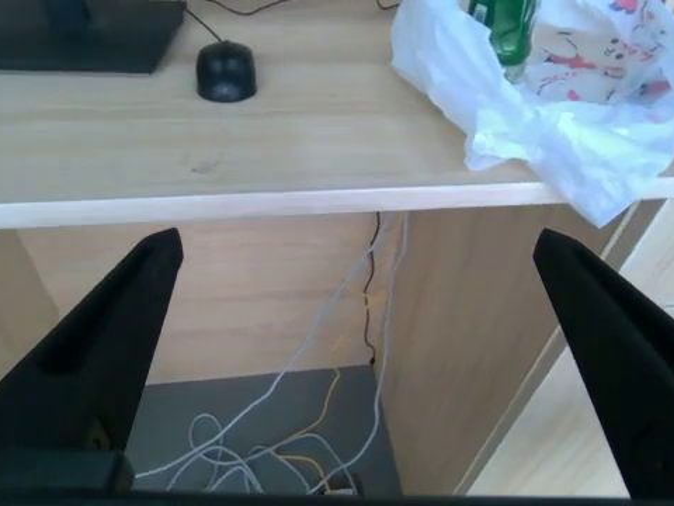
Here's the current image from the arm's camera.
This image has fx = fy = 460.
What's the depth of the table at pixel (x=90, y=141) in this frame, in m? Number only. 0.326
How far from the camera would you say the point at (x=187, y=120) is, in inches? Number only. 14.0
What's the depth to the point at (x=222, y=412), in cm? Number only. 115.3
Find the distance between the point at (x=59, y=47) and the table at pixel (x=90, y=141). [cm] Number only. 17.5
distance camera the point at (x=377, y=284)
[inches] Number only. 40.3
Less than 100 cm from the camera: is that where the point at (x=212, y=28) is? yes
